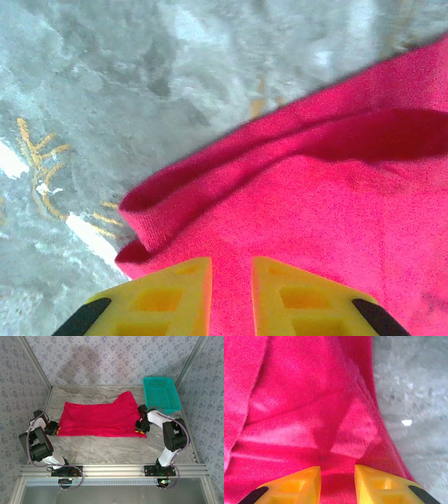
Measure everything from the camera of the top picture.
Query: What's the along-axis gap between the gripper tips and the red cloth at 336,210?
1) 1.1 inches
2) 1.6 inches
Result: 2)
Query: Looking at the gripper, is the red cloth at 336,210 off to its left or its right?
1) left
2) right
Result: 2)
